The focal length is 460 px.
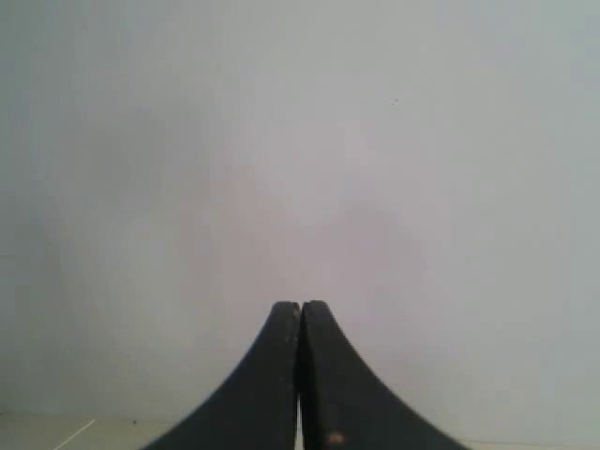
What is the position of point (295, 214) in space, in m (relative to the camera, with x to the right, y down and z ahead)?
(-0.004, 0.010, 0.679)

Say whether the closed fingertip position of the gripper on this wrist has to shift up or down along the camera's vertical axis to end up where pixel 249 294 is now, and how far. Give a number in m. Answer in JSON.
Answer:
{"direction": "down", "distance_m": 0.106}

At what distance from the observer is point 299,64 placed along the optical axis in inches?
24.56

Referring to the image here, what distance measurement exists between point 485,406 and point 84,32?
0.802 m

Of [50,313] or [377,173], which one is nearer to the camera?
[377,173]

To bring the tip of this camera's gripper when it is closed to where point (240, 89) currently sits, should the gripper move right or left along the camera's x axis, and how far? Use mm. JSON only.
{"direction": "left", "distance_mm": 81}

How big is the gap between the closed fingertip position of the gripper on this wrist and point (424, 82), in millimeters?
534

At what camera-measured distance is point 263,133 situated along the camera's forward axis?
658 mm

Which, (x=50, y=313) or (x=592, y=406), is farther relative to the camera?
(x=50, y=313)

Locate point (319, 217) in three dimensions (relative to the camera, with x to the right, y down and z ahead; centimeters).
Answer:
(3.0, 1.5, 67.2)

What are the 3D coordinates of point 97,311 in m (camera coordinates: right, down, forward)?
(-0.348, 0.180, 0.804)

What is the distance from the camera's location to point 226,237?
0.714 meters

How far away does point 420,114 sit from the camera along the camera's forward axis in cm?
60.2

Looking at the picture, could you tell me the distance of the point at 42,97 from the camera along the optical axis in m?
0.736

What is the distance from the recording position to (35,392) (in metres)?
0.886

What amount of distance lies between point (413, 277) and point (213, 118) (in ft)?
1.206

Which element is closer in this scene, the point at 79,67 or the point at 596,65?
the point at 596,65

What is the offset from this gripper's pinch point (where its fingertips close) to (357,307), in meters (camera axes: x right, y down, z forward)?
(0.089, 0.117, 0.572)

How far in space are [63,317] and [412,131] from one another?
0.674 m

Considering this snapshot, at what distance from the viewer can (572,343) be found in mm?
614

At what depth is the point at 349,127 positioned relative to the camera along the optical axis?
62.9 centimetres

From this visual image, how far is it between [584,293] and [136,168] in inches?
25.69

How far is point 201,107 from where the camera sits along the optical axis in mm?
671

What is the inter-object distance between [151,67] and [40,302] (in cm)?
47.4

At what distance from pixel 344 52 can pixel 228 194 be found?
0.863 feet
